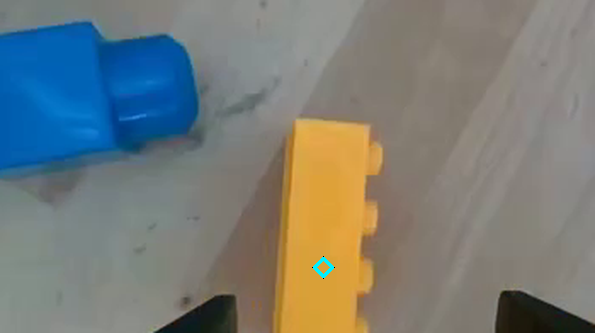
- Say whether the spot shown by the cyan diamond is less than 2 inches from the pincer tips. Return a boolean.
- true
